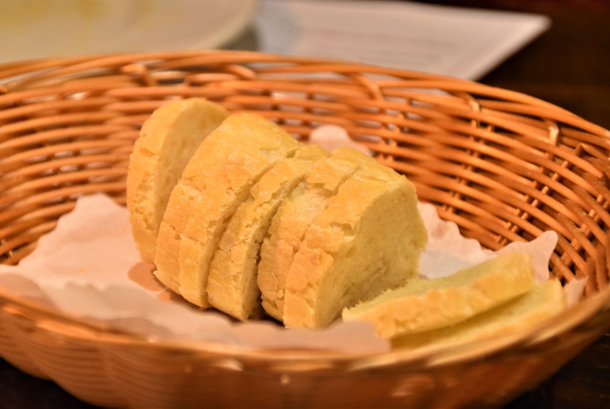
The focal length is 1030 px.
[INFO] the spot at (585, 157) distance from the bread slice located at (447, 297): 14 cm.
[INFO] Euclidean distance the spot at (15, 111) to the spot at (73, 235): 7 cm.
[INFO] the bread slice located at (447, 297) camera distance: 39 cm.
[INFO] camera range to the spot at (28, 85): 55 cm.
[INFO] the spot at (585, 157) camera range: 49 cm.
